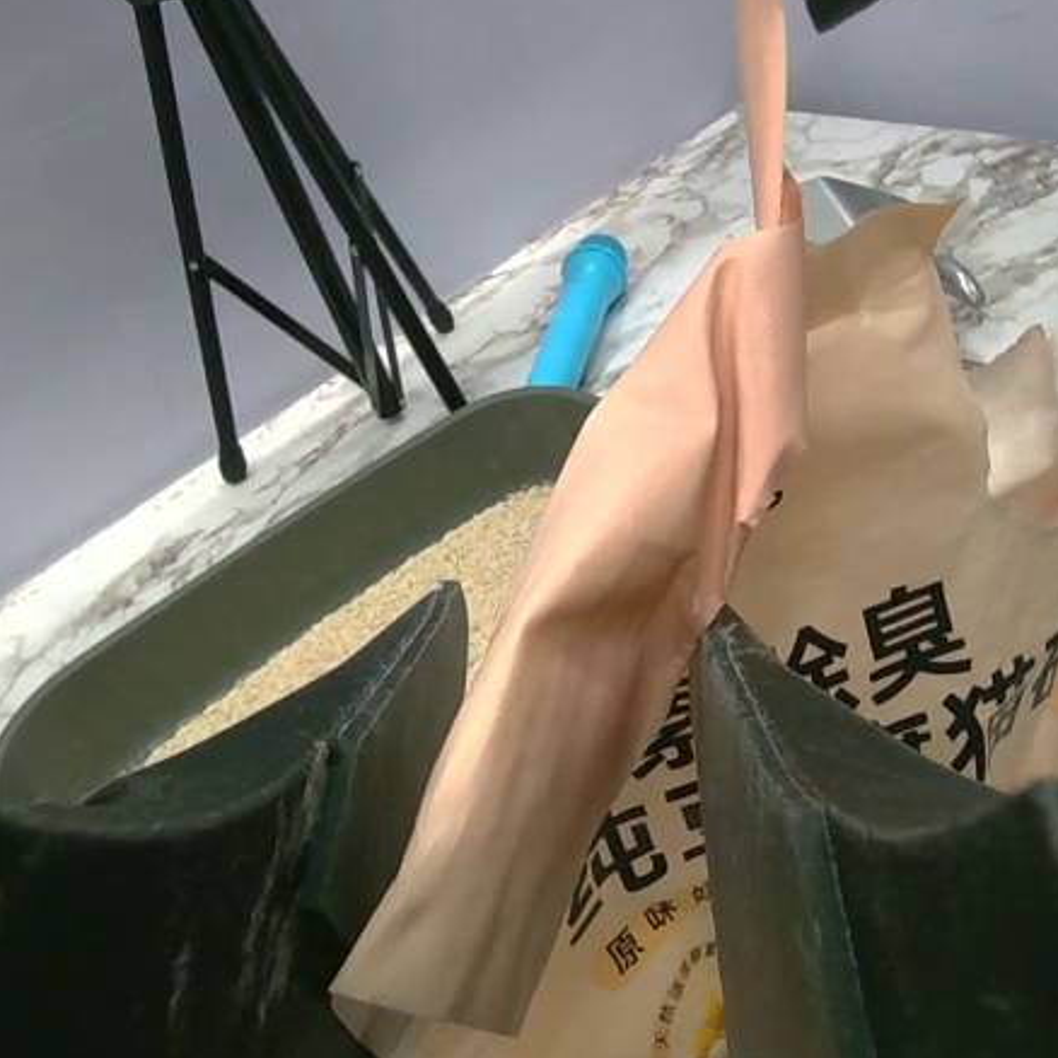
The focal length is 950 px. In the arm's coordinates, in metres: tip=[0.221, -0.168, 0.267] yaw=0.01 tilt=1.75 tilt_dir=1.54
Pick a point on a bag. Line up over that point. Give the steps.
Bag: at (916, 554)
Spot straight below the gripper: (649, 813)
Offset right in the image ≈ 0.060 m
Offset up in the image ≈ 0.037 m
Image right, in the arm's axes = (cos(yaw), sin(yaw)) = (cos(0.01), sin(0.01)) = (1.000, 0.010)
Image up, in the arm's axes = (-sin(yaw), cos(yaw)) = (-0.010, 1.000)
Move = offset right * image right + offset up * image up = 0.060 * (1.000, 0.010) + 0.037 * (-0.010, 1.000) = (0.060, 0.038) m
Goal = tip + move = (0.221, -0.168) + (0.060, 0.038) = (0.281, -0.130) m
Length of the move = sqrt(0.060^2 + 0.038^2) = 0.071 m
Lined up before moving (within 0.02 m)? 0.071 >= 0.02, so no
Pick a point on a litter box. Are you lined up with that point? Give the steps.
Litter box: at (85, 730)
Spot straight below the gripper: (649, 813)
Offset right in the image ≈ -0.312 m
Offset up in the image ≈ 0.180 m
Image right, in the arm's axes = (cos(yaw), sin(yaw)) = (cos(0.01), sin(0.01)) = (1.000, 0.010)
Image up, in the arm's axes = (-sin(yaw), cos(yaw)) = (-0.010, 1.000)
Move = offset right * image right + offset up * image up = -0.312 * (1.000, 0.010) + 0.180 * (-0.010, 1.000) = (-0.314, 0.177) m
Goal = tip + move = (0.221, -0.168) + (-0.314, 0.177) = (-0.093, 0.009) m
Length of the move = sqrt((-0.314)^2 + 0.177^2) = 0.360 m
Lined up (within 0.02 m)? 0.360 >= 0.02, so no
